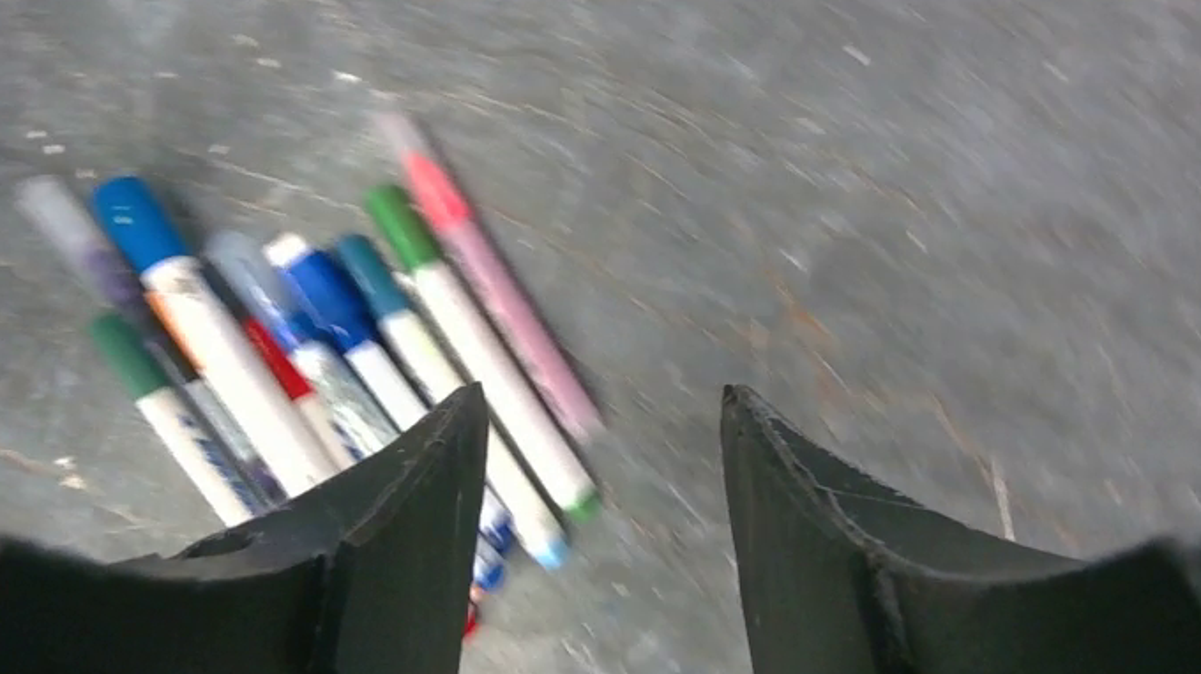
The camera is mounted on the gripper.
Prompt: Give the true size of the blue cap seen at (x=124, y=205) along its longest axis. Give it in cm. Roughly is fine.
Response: 3cm

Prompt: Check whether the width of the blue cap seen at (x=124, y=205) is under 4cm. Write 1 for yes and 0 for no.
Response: 1

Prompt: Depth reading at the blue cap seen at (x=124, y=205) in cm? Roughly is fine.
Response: 23cm

